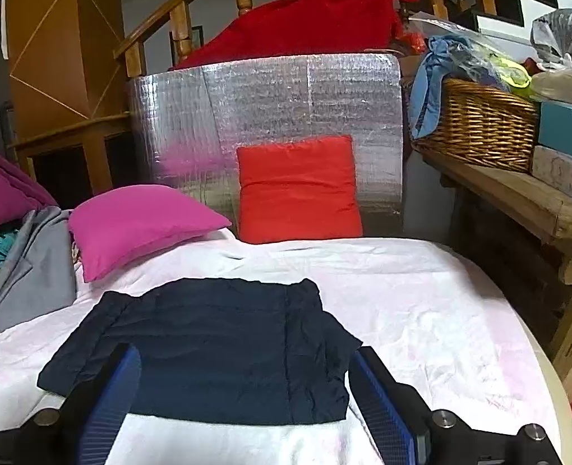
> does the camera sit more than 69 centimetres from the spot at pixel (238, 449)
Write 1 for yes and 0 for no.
0
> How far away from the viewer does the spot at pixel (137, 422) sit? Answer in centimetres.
41.9
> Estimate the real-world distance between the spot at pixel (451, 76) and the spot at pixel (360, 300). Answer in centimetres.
59.5
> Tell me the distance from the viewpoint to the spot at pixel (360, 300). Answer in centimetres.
70.3
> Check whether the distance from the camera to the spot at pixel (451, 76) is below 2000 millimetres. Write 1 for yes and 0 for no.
1
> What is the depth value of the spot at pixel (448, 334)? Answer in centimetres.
58.1
